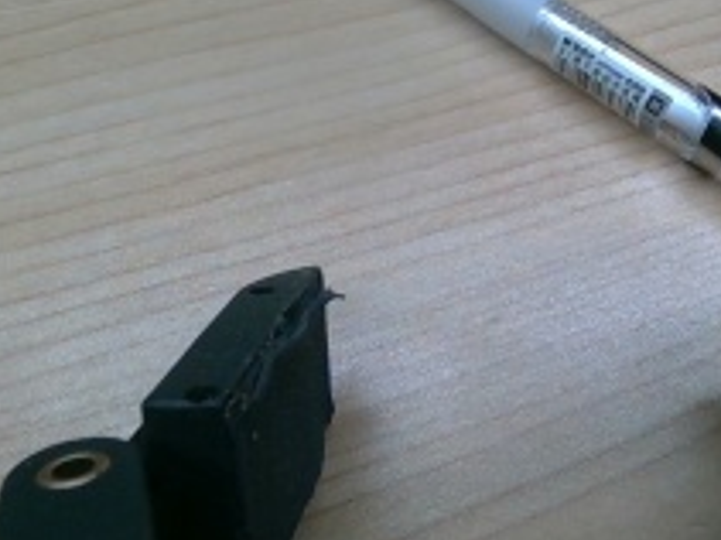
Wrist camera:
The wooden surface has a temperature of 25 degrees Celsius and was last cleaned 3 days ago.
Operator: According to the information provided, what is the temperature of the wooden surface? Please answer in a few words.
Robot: 25 degrees Celsius
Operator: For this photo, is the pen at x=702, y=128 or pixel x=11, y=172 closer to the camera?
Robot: The pen at x=702, y=128.
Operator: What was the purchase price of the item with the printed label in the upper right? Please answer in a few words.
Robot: The photo cannot show that.
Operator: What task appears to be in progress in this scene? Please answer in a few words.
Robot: Possibly reaching for a pen.
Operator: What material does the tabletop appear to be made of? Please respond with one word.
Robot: Wood
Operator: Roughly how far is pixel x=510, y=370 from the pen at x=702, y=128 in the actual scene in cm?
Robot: About 5 centimeters.
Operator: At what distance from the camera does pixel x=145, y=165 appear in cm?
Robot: About 14 centimeters.
